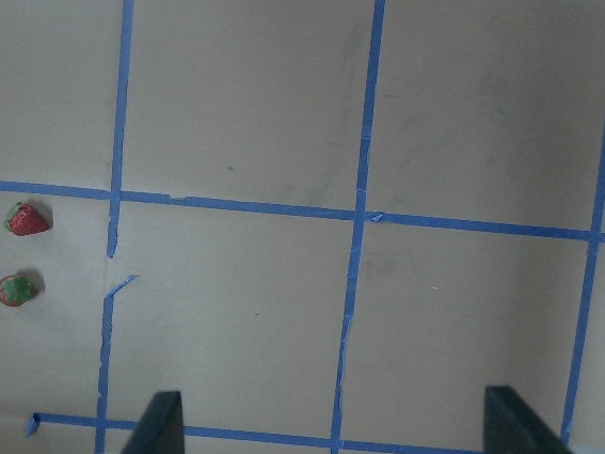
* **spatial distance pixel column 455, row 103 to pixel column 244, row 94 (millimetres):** 205
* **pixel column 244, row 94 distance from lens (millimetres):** 480
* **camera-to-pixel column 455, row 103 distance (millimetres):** 484
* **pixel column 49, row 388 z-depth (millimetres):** 506
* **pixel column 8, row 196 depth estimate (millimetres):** 487
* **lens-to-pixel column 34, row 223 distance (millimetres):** 471
